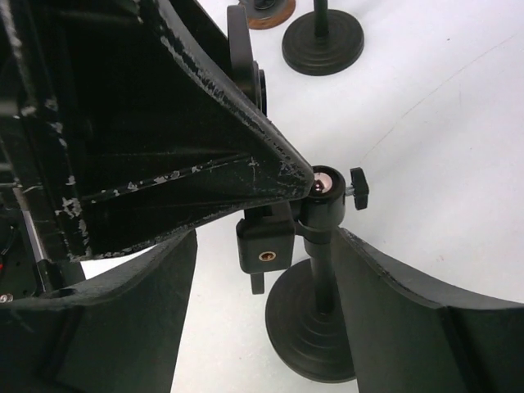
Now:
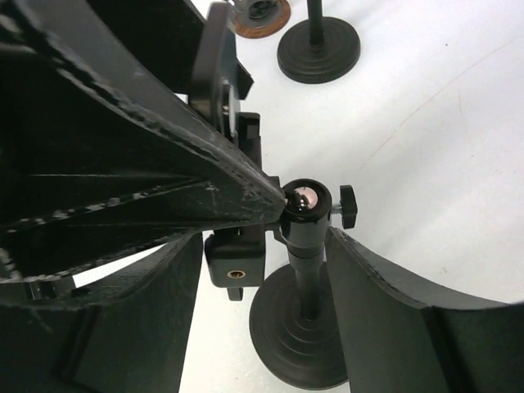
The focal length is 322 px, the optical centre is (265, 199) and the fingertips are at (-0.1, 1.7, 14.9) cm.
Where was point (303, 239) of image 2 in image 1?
[320, 222]
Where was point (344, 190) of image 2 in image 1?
[354, 172]
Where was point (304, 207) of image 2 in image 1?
[320, 191]
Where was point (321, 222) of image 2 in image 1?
[336, 204]
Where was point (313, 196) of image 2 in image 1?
[327, 181]
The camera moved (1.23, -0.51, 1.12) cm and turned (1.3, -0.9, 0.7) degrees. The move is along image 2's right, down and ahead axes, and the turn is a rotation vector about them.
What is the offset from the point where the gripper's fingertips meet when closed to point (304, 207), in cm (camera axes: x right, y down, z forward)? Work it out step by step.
Match in image 1: (320, 191)
Lens distortion: small
Without the rotation = (320, 191) rotated by (-1.3, 0.9, -0.7) degrees = (325, 198)
Disparity in x = 325 - 304 = 21 px
Pixels from centre = 325 - 265 = 60 px
Depth = (focal length × move right - pixels from centre × move ahead) / disparity = (322 × 1.23 - 60 × 1.12) / 21 = (396.06 - 67.2) / 21 = 328.86 / 21 = 15.7 cm
Right of the camera = (x - centre x) × depth / focal length = (304 - 265) × 15.7 / 322 = 1.9 cm
Down from the camera = (y - centre y) × depth / focal length = (207 - 199) × 15.7 / 322 = 0.4 cm
From the fingertips = (right, down, depth) - fingertips = (1.9, 0.4, 15.7) - (-0.1, 1.7, 14.9) = (2.0, -1.3, 0.8) cm
If I closed now, would that point be between the fingertips? maybe
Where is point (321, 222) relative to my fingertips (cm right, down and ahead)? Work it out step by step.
Match in image 1: (336, 204)
Lens distortion: small
Without the rotation = (336, 204) rotated by (-1.3, 0.9, -0.7) degrees = (341, 210)
Disparity in x = 341 - 321 = 20 px
Pixels from centre = 341 - 265 = 76 px
Depth = (focal length × move right - pixels from centre × move ahead) / disparity = (322 × 1.23 - 76 × 1.12) / 20 = (396.06 - 85.12) / 20 = 310.94 / 20 = 15.5 cm
Right of the camera = (x - centre x) × depth / focal length = (321 - 265) × 15.5 / 322 = 2.7 cm
Down from the camera = (y - centre y) × depth / focal length = (222 - 199) × 15.5 / 322 = 1.1 cm
From the fingertips = (right, down, depth) - fingertips = (2.7, 1.1, 15.5) - (-0.1, 1.7, 14.9) = (2.8, -0.6, 0.6) cm
If I closed now, would that point be between the fingertips? maybe
